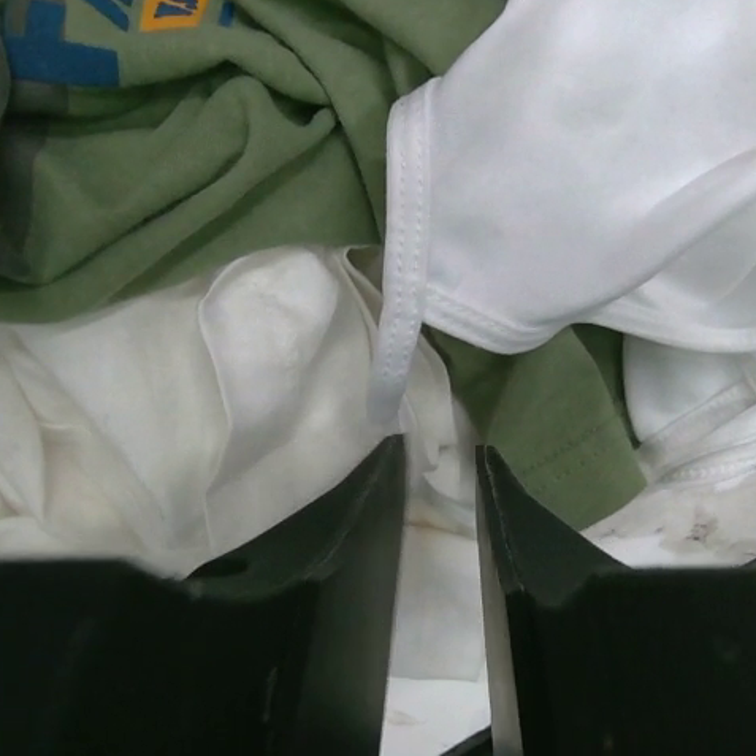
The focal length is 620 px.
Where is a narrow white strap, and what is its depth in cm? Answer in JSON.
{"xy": [408, 205], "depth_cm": 11.8}
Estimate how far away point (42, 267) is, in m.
0.117
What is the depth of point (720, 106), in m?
0.138
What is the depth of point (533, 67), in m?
0.121
